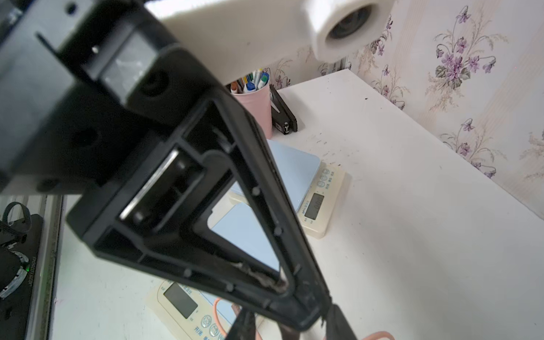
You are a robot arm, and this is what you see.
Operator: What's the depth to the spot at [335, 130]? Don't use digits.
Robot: twenty-one inches
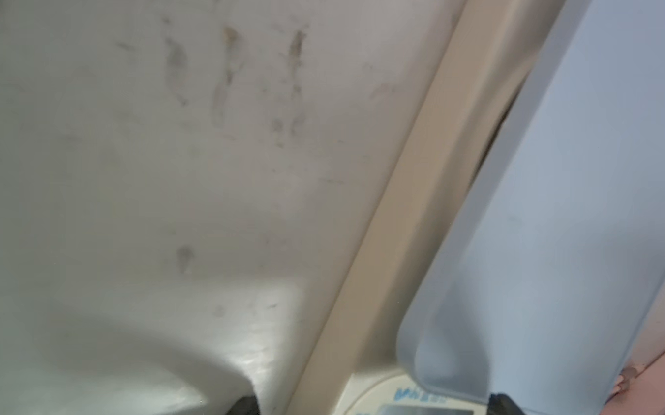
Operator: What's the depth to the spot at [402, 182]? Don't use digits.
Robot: three inches
